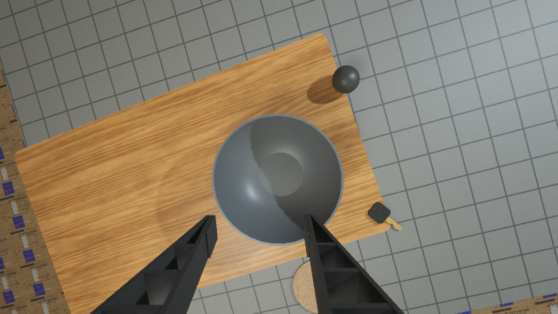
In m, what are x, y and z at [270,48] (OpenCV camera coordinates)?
(-0.013, -0.170, 0.408)

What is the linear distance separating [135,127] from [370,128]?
0.38m

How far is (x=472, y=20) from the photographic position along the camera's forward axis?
15.02 inches

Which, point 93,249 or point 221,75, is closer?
point 221,75

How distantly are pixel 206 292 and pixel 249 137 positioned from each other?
0.892 ft

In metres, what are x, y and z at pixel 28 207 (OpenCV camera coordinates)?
(-1.370, 0.274, 1.429)

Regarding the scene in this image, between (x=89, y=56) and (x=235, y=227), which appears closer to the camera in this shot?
(x=235, y=227)

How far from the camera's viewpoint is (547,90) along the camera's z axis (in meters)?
0.38

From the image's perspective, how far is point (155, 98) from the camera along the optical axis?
0.43 meters

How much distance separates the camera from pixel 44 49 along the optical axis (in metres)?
0.44

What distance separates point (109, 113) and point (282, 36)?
1.022 feet

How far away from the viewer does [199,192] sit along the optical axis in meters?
0.43

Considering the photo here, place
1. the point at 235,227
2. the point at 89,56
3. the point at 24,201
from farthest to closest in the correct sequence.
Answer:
the point at 24,201, the point at 89,56, the point at 235,227

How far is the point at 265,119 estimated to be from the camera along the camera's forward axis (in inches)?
13.70

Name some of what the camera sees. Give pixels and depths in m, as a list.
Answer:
- key (382, 215): 0.401 m
- ball (345, 79): 0.362 m
- bowl (276, 178): 0.412 m

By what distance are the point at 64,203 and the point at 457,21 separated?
0.69 m

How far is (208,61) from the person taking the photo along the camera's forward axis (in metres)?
0.42

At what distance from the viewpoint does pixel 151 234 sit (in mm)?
439
